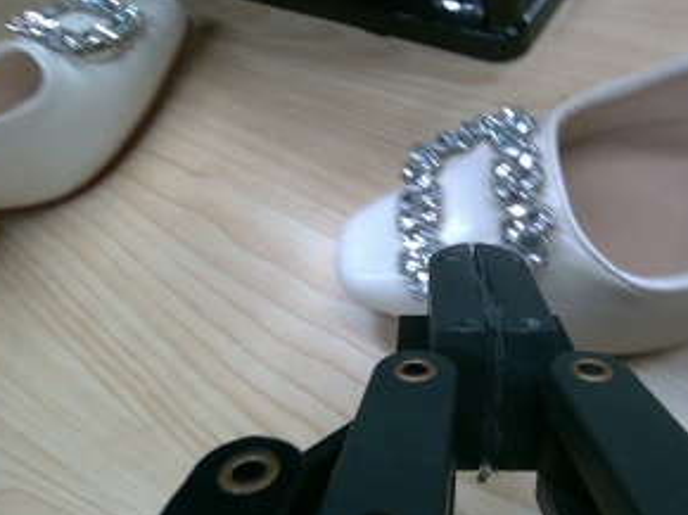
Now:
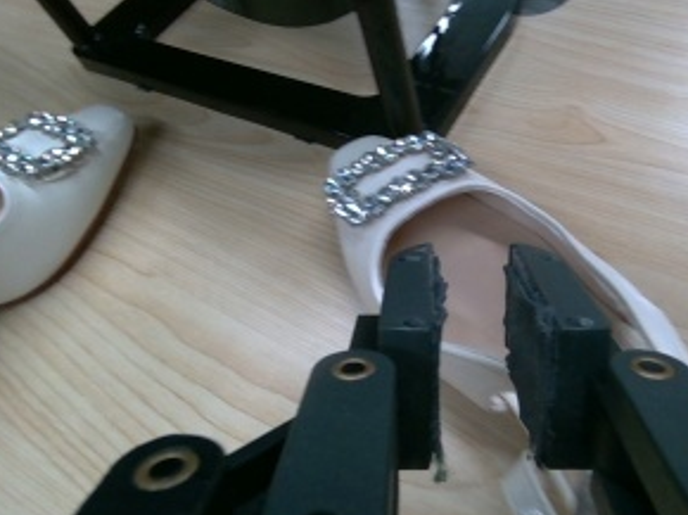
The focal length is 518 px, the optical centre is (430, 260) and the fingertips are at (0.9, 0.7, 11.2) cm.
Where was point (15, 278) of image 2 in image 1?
[57, 169]
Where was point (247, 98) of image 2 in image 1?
out of view
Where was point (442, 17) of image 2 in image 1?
out of view
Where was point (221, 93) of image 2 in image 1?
out of view
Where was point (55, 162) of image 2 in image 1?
[101, 39]
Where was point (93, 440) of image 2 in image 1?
[137, 349]
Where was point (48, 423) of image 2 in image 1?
[88, 330]
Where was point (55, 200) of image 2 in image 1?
[100, 83]
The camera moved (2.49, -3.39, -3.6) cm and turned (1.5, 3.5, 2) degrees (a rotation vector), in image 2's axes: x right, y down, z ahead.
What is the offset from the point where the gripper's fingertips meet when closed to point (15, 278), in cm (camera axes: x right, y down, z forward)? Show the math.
In image 1: (57, 169)
Lens distortion: small
Corrected for the turn = (57, 169) rotated by (-1.5, -3.5, -2) degrees = (5, 193)
Shift in y = 193 − 278 = -85 px
Pixels from centre = 193 − 260 = -67 px
Depth = (focal length × move down − pixels from centre × move ahead) / shift = (518 × (-3.39) − (-67) × (-3.6)) / (-85) = (-1756.02 − 241.2) / (-85) = -1997.22 / (-85) = 23.5 cm
Right of the camera ≈ -19.1 cm
Down from the camera ≈ 0.8 cm
From the fingertips = (right, down, depth) − fingertips = (-19.1, 0.8, 23.5) − (0.9, 0.7, 11.2) = (-20.0, 0.1, 12.3) cm
Would the fingertips close on that exact spot? no
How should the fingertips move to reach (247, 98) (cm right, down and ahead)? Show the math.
In image 1: out of view, so can't triangulate
Depth ≈ 28.6 cm
Right of the camera = (x − centre x) × depth / focal length = (247 − 430) × 28.6 / 518 = -10.1 cm
Down from the camera = (y − centre y) × depth / focal length = (98 − 260) × 28.6 / 518 = -8.9 cm
From the fingertips = (right, down, depth) − fingertips = (-10.1, -8.9, 28.6) − (0.9, 0.7, 11.2) = (-11.0, -9.6, 17.4) cm
Would the fingertips close on that exact spot? no
